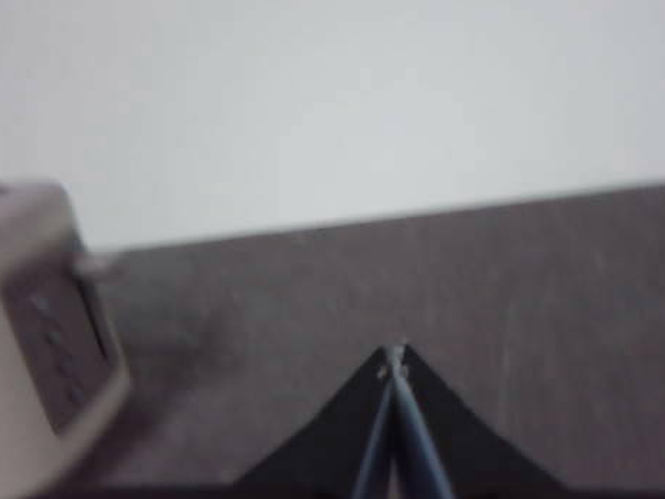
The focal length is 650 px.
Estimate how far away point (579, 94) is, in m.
0.735
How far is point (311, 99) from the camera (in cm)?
74.9
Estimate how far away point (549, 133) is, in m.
0.754
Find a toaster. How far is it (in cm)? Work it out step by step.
Position in the image: (26, 380)
Edge pixels: (25, 184), (25, 495)
Span in the image = 495 - 184 = 311 px
Actual span ≈ 18.9 cm
Depth = focal length · actual span / span in the image = 650 · 18.9 / 311 = 39.5 cm
